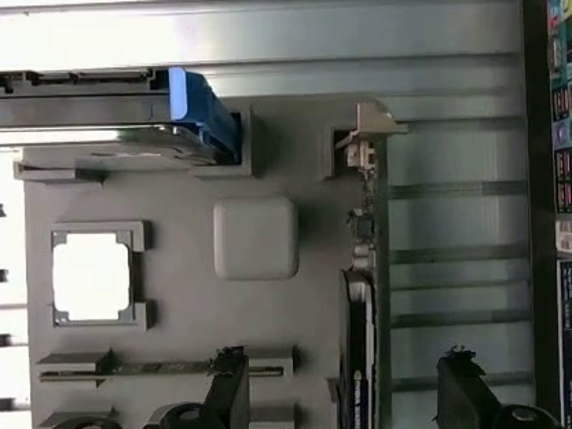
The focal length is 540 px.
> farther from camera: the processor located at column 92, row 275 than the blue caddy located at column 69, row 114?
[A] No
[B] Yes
[B] Yes
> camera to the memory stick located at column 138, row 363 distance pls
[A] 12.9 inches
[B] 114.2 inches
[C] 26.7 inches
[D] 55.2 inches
[A] 12.9 inches
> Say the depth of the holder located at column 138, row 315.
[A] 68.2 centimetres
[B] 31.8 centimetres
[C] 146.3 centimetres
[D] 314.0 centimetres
[B] 31.8 centimetres
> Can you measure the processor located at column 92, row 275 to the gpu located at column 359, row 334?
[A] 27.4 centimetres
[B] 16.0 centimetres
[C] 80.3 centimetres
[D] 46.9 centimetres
[B] 16.0 centimetres
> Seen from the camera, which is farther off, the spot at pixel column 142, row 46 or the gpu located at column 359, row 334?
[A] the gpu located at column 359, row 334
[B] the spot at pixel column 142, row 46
[B] the spot at pixel column 142, row 46
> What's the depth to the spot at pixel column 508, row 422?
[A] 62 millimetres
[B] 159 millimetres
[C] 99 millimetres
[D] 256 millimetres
[C] 99 millimetres
